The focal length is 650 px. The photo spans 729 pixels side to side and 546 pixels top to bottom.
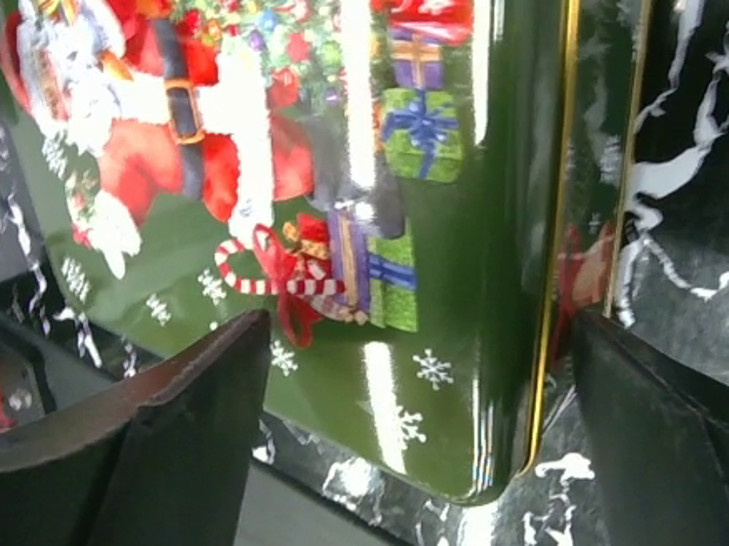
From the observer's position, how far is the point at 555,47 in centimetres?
10.4

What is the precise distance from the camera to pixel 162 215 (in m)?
0.17

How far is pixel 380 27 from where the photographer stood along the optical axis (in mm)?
113

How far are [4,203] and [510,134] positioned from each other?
1.152 ft

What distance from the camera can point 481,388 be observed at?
13.2 cm

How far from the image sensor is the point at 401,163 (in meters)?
0.12

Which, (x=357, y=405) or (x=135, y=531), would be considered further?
(x=357, y=405)

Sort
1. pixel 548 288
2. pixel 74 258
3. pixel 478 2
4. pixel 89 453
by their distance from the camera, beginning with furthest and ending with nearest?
pixel 74 258
pixel 548 288
pixel 478 2
pixel 89 453

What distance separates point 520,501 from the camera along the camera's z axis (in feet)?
0.77

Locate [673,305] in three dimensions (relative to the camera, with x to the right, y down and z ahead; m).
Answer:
(0.084, 0.009, 0.171)

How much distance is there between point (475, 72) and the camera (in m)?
0.11

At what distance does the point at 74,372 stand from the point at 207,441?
1.074 ft

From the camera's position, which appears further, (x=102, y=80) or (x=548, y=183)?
(x=102, y=80)

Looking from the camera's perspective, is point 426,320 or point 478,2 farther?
point 426,320

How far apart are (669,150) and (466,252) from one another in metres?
0.07

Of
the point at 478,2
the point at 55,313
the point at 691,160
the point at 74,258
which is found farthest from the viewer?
the point at 55,313

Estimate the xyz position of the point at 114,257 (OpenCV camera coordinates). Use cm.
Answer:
(-7.2, -0.5, 19.5)

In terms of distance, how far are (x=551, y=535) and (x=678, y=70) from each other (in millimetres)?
166

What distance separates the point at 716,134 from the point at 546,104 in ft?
0.22

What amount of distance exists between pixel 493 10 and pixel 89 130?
0.396ft

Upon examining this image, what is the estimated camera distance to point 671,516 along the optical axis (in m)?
0.09

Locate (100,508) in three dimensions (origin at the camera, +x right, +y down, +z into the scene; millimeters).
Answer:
(-30, 27, 79)

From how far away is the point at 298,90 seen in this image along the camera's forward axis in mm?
129
